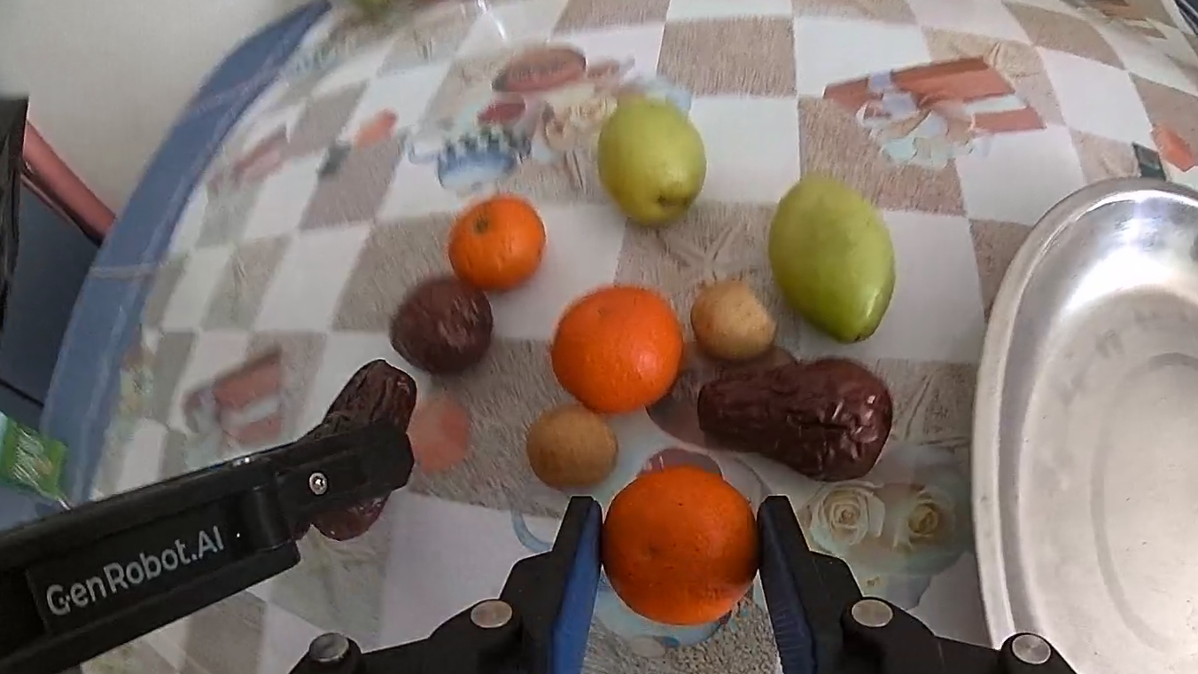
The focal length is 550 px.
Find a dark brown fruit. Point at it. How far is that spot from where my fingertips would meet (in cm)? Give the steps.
Where the fingertips would meet: pixel (677, 523), depth ≈ 12.9 cm
Dark brown fruit: pixel (820, 418), depth ≈ 13.5 cm
Forward = object depth - fingertip depth = 13.5 - 12.9 = 0.6 cm
Right of the fingertips ≈ 3.6 cm
Down from the fingertips ≈ -2.5 cm
Distance = sqrt(forward^2 + right^2 + down^2) = sqrt(0.6^2 + 3.6^2 + (-2.5)^2) = 4.4 cm
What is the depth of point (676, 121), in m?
0.18
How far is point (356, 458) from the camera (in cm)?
11.9
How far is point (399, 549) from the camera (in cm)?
16.8
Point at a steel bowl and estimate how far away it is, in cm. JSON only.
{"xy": [1126, 329], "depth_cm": 15.4}
